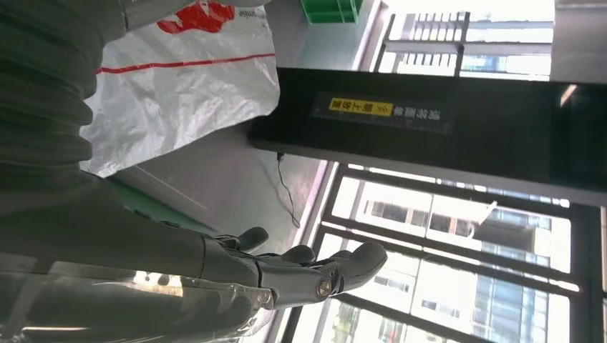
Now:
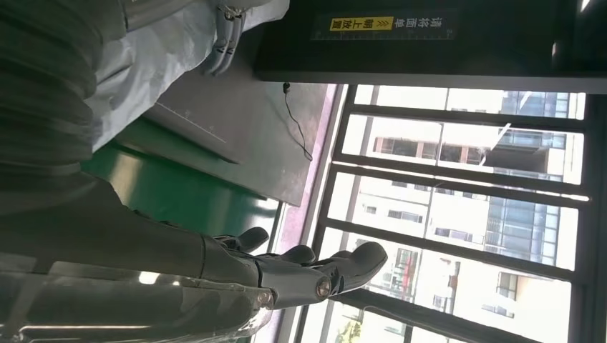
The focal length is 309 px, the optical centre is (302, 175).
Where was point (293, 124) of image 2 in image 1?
[283, 191]
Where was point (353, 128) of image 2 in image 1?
[344, 191]
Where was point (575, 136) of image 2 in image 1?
[561, 221]
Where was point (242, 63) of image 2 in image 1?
[236, 132]
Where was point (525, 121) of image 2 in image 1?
[511, 203]
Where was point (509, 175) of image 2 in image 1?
[497, 254]
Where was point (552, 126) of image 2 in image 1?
[538, 211]
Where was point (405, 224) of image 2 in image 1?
[391, 292]
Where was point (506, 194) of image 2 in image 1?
[494, 273]
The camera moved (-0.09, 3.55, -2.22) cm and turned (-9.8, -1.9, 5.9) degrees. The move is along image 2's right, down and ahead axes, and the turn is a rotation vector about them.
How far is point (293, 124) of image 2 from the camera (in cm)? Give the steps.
Match in image 1: (283, 191)
Lens distortion: small
Without the rotation = (283, 191) rotated by (9.8, 1.9, -5.9) degrees = (292, 139)
Disparity in y = 139 − 124 = 15 px
Pixels from centre = 139 − 175 = -36 px
Depth = (focal length × move down − pixels from centre × move ahead) ÷ disparity = (309 × 3.55 − (-36) × (-2.22)) ÷ 15 = (1096.95 − 79.92) ÷ 15 = 1017.03 ÷ 15 = 67.8 cm
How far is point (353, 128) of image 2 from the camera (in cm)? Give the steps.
Match in image 1: (344, 191)
Lens distortion: small
Without the rotation = (344, 191) rotated by (9.8, 1.9, -5.9) degrees = (354, 133)
Disparity in y = 133 − 128 = 5 px, too small to triangulate
Depth ≈ 266.5 cm
